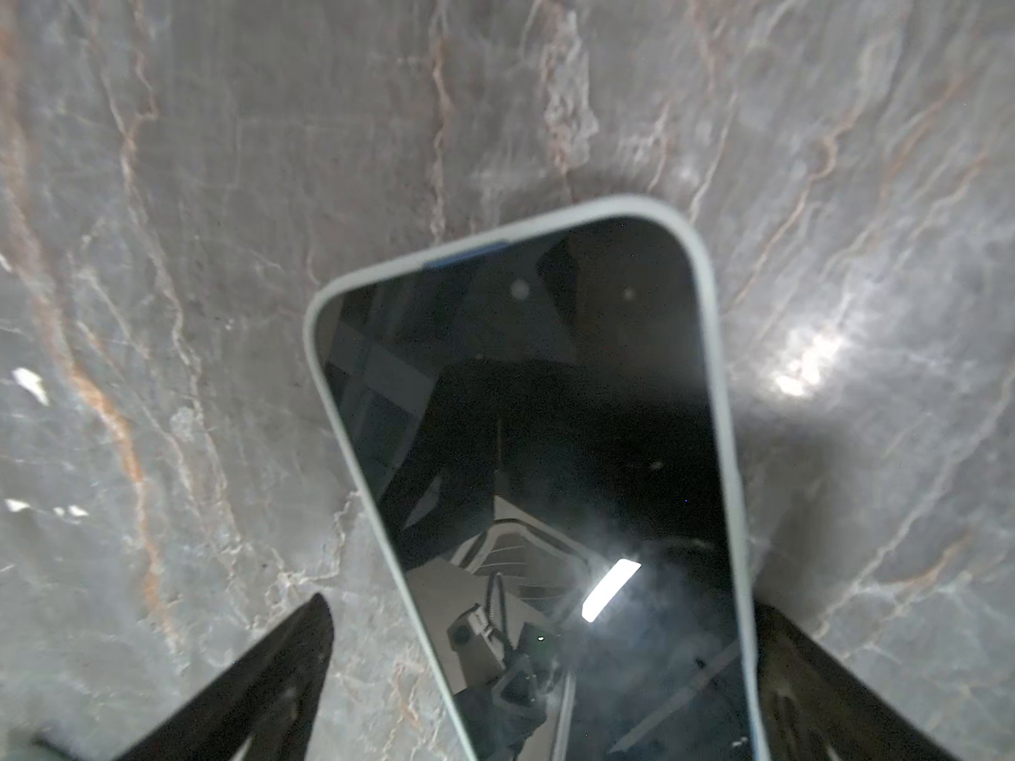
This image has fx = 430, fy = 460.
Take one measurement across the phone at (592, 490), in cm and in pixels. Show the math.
Real span ≈ 8.2 cm
Edge pixels: (371, 520), (736, 471)
Apparent span = √((736 − 371)² + (520 − 471)²) = 368 px
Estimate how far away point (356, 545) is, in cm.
11.1
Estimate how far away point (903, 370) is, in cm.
7.3
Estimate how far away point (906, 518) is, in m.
0.08
